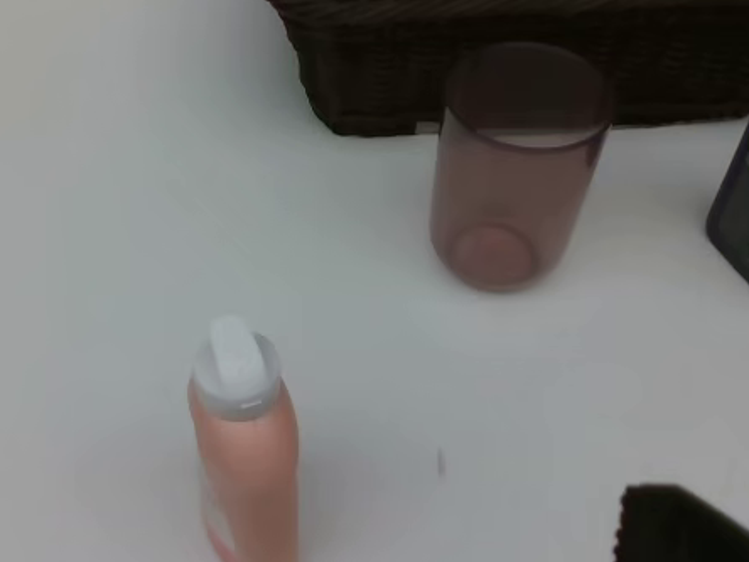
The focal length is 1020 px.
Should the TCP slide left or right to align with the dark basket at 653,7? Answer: Right.
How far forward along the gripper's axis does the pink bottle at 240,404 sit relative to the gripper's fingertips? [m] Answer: 0.169 m forward.
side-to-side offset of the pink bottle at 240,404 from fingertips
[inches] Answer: Roughly 0.5 in left.
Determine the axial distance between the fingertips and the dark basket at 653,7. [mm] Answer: Approx. 364 mm.
